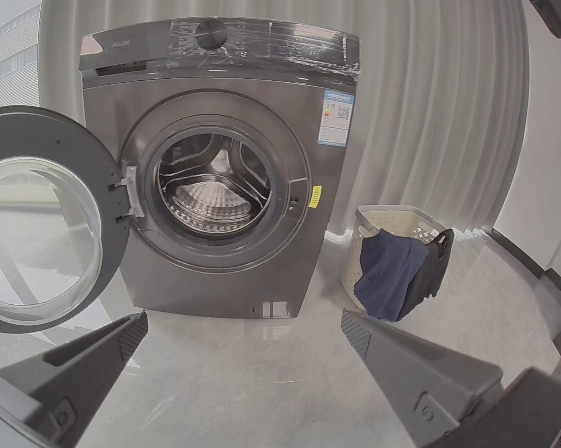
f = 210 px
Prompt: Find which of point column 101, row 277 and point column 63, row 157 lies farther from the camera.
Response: point column 101, row 277

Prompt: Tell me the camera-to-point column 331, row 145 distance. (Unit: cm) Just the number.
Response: 43.6

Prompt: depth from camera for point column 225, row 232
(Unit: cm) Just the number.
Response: 58.9

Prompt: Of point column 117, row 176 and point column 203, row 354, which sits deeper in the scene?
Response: point column 203, row 354

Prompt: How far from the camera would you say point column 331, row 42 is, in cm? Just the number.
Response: 32.4

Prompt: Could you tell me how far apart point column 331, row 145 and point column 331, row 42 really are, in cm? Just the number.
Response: 21.3

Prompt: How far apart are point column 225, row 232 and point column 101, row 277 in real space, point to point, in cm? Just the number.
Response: 34.9

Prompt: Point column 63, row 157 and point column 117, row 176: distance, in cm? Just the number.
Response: 12.0

